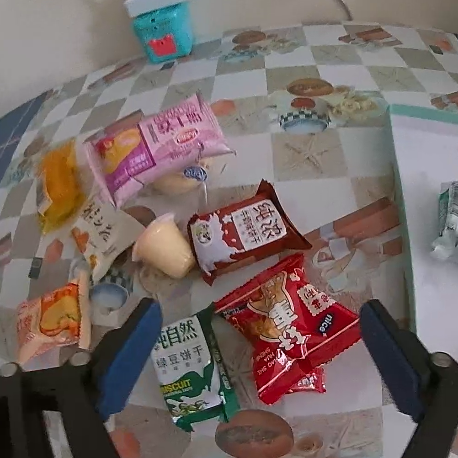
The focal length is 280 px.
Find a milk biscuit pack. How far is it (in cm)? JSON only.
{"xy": [243, 234], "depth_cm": 19.5}
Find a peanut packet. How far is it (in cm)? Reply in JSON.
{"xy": [289, 339], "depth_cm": 14.2}
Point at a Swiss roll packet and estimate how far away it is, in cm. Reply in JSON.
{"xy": [51, 321], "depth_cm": 16.8}
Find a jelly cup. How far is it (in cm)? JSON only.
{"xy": [161, 248], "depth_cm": 19.1}
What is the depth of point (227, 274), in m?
0.209
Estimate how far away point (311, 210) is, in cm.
22.5
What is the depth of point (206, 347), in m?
0.161
